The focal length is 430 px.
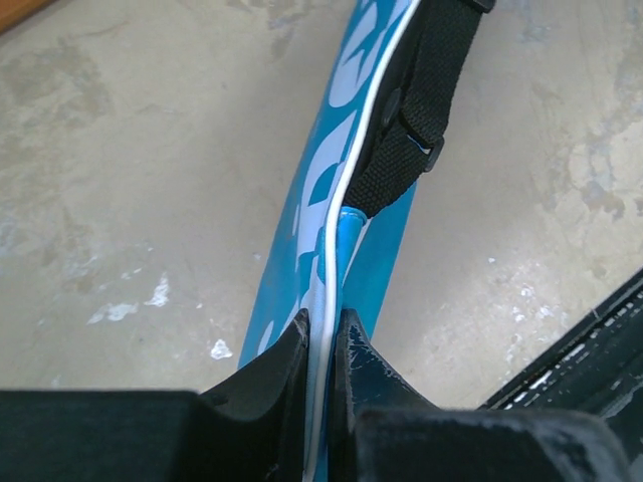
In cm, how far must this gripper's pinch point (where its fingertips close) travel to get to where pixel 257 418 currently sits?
8.8

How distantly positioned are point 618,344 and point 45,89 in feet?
1.841

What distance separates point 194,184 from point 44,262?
13.8 cm

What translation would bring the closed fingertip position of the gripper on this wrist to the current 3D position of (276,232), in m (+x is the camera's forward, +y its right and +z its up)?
(0.216, -0.040, 0.033)

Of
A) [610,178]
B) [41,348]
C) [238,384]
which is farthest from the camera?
[610,178]

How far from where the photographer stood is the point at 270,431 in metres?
0.065

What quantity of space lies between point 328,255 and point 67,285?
0.334 meters

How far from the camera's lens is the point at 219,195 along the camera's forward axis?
384 millimetres

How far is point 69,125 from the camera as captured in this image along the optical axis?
38.6 centimetres

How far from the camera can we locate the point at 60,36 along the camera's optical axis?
0.393 metres

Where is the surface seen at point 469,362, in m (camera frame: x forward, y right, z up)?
(0.377, 0.134, -0.109)

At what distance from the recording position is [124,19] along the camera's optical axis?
397 mm

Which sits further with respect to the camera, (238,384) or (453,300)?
(453,300)

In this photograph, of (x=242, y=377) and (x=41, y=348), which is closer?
(x=242, y=377)

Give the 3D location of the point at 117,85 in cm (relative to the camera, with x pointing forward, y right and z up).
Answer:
(39.1, -17.8, 13.6)

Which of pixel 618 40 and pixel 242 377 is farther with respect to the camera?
pixel 618 40

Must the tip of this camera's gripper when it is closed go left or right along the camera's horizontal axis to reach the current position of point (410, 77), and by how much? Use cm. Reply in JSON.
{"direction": "right", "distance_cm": 2.4}

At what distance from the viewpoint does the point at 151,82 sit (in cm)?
39.2

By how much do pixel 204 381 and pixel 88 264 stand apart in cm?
13.8

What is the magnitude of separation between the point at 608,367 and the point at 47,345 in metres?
0.490

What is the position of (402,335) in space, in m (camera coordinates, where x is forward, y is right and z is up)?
(0.377, 0.072, -0.084)

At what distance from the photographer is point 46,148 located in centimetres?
38.4

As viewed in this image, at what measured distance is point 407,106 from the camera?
12.9 cm

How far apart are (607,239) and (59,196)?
19.52 inches

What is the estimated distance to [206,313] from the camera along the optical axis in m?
0.375

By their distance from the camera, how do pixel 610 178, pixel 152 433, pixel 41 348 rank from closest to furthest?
1. pixel 152 433
2. pixel 41 348
3. pixel 610 178

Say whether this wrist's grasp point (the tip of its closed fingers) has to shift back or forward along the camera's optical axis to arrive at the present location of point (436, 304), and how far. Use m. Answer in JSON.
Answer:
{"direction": "forward", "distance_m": 0.233}
